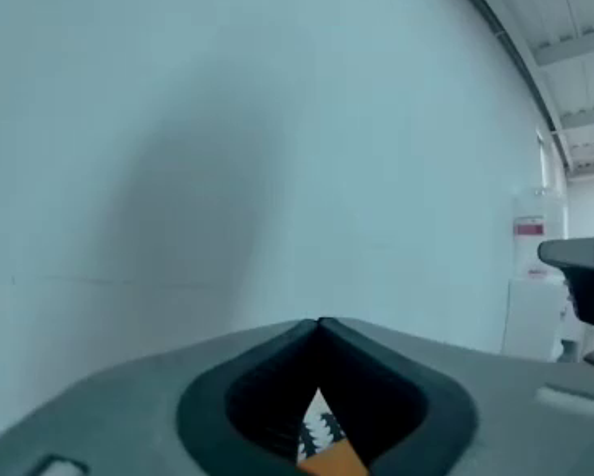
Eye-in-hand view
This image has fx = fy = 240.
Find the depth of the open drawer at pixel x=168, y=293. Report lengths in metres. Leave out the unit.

open drawer not visible

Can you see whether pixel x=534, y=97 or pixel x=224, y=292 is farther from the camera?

pixel x=534, y=97

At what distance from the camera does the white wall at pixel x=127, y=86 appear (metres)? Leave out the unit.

0.292

